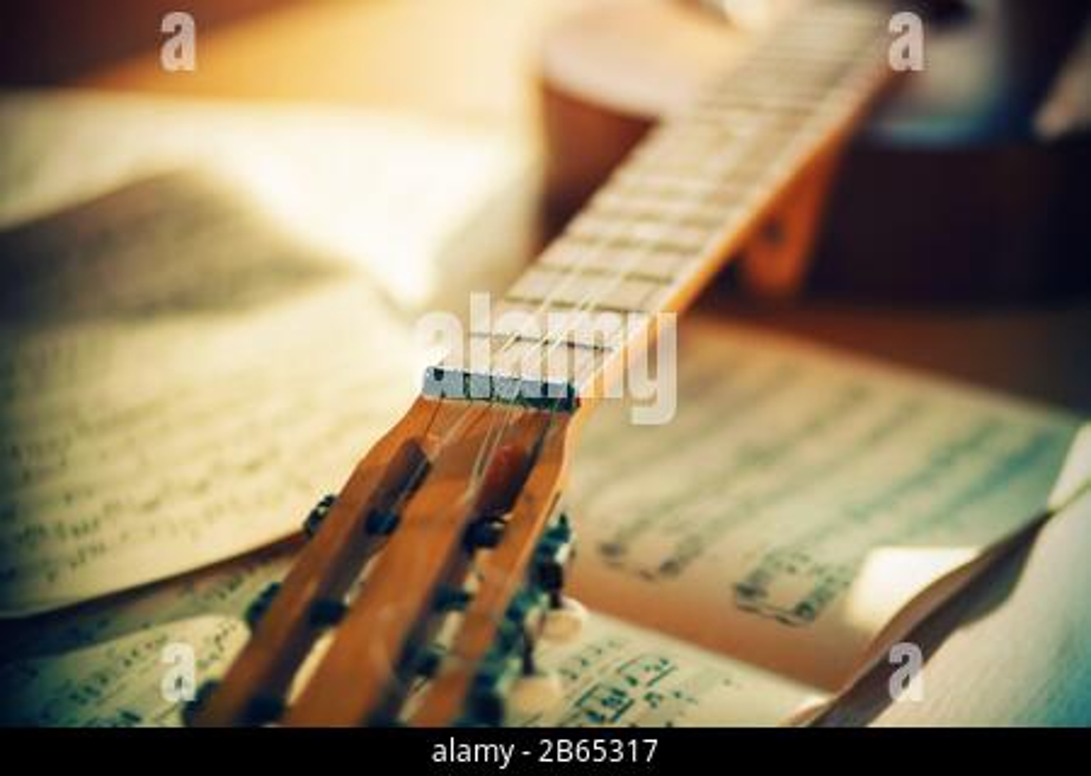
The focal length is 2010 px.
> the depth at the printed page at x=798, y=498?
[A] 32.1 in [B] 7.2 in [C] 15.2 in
A
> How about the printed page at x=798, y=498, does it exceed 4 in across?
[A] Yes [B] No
A
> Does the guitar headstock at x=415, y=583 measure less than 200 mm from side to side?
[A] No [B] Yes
B
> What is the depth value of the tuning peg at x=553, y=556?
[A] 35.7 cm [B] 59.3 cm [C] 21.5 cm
B
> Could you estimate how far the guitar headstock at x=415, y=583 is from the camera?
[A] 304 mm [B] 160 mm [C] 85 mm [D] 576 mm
D
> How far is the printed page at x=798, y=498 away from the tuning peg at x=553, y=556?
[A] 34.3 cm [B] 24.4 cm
B
